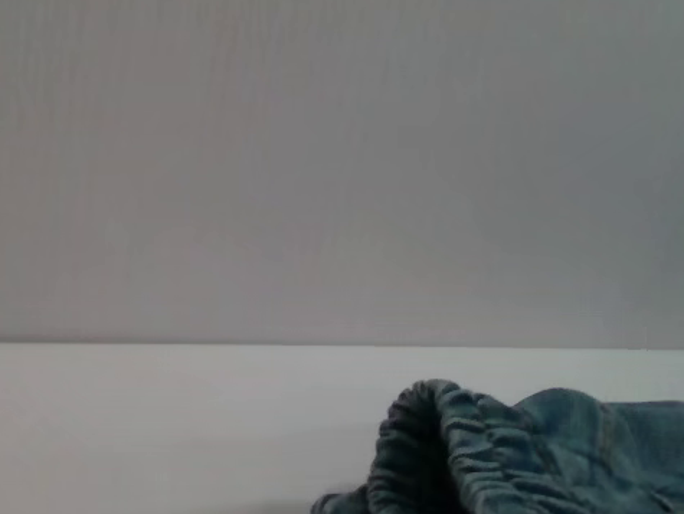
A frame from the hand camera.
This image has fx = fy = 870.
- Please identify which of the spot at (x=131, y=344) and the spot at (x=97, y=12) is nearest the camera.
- The spot at (x=97, y=12)
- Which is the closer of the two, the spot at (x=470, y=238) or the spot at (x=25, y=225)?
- The spot at (x=25, y=225)
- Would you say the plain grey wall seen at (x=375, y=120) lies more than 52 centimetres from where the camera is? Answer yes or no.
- No
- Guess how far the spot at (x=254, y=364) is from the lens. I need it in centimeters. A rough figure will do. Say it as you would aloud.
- Thirty-nine centimetres
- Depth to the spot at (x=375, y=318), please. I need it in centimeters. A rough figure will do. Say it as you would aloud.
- Forty-two centimetres
